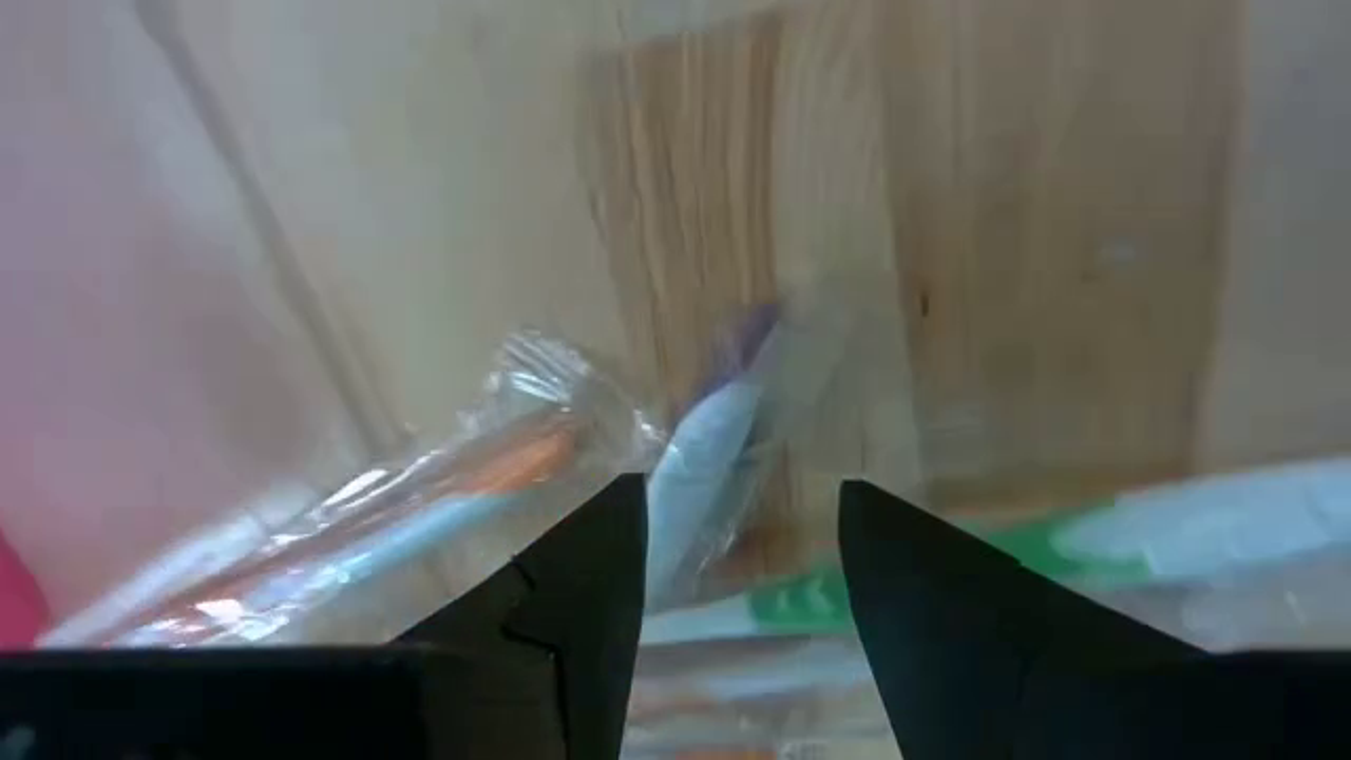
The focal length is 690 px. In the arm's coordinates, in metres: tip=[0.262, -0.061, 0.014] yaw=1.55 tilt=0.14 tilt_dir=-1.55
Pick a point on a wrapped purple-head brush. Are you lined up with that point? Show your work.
Wrapped purple-head brush: pixel (708, 431)
Going straight down, the gripper lands at: (748, 473)
Gap right in the picture ~ -0.007 m
Gap up in the picture ~ 0.008 m
Picture right, in the arm's axes = (cos(yaw), sin(yaw)) = (cos(1.55), sin(1.55)) = (0.021, 1.000)
Picture up, in the arm's axes = (-sin(yaw), cos(yaw)) = (-1.000, 0.021)
Move = gap right * picture right + gap up * picture up = -0.007 * (0.021, 1.000) + 0.008 * (-1.000, 0.021) = (-0.008, -0.007) m
Goal = tip + move = (0.262, -0.061) + (-0.008, -0.007) = (0.254, -0.068) m
Distance to move = sqrt((-0.008)**2 + (-0.007)**2) = 0.011 m
Lined up (within 0.02 m)? 0.011 < 0.02, so yes
